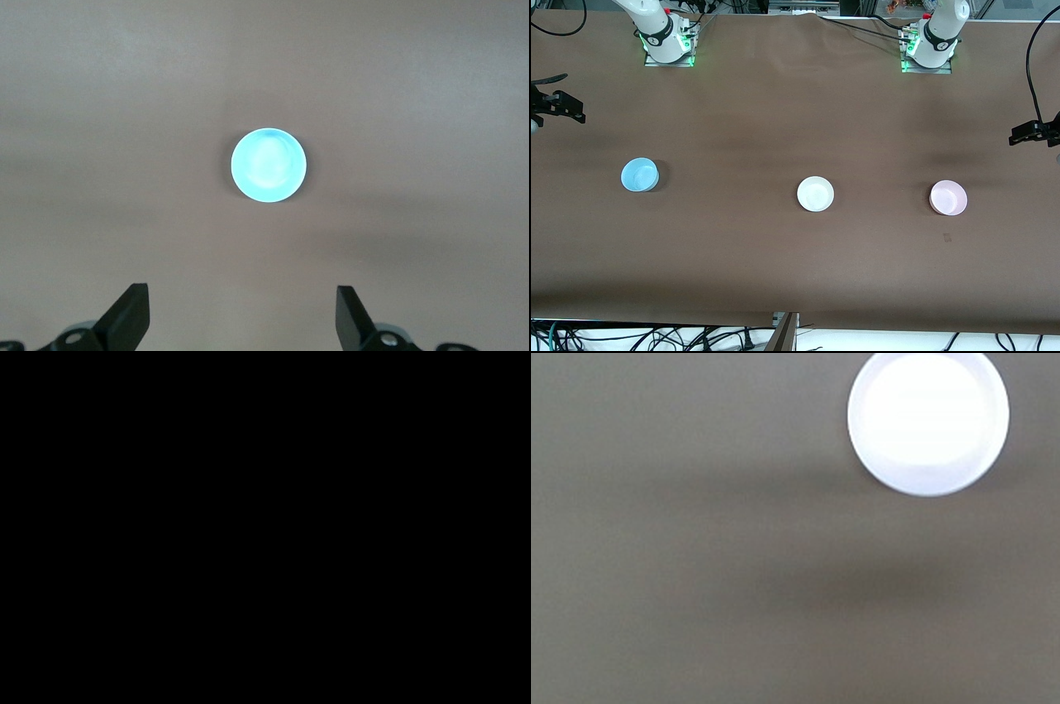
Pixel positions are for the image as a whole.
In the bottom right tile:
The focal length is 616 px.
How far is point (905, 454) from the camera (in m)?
0.491
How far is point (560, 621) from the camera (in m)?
0.531
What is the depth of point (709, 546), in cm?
51.8
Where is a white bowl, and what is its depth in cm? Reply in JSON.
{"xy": [930, 416], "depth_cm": 48.7}
